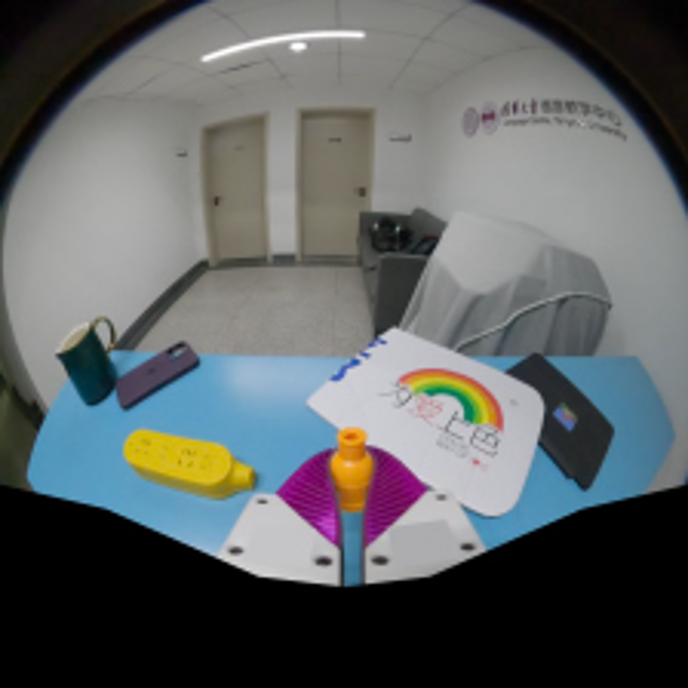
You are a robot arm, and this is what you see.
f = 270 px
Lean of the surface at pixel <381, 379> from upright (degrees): 88
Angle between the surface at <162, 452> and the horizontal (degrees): 2
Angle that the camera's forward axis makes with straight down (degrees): 53
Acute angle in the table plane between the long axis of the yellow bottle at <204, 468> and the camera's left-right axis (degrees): 2
